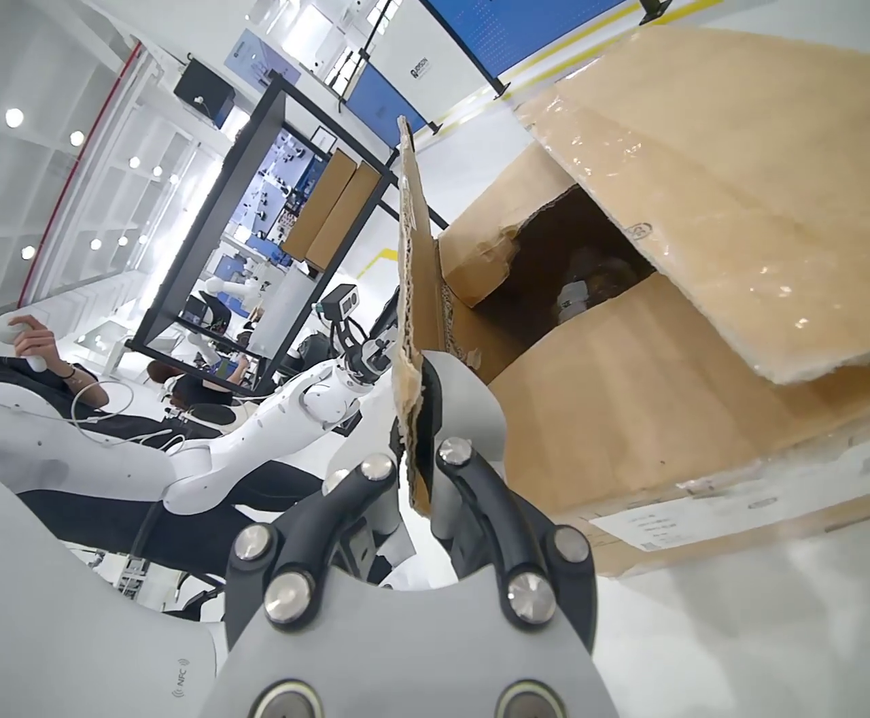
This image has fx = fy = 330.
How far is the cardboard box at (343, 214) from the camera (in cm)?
85.9
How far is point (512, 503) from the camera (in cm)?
7.3
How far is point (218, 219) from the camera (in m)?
0.838
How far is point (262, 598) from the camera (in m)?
0.063
